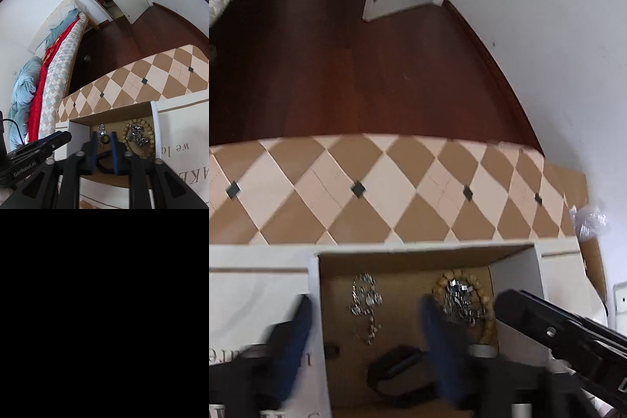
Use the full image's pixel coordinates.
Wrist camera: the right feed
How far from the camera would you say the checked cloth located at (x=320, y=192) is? About 23.5 centimeters.
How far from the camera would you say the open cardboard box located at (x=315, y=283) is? About 13.8 centimeters.
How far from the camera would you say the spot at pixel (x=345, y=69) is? About 94.5 centimeters.
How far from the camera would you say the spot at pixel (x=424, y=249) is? About 17.3 centimeters.
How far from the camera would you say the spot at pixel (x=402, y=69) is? About 105.5 centimeters.
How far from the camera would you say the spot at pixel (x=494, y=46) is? About 123.8 centimeters.
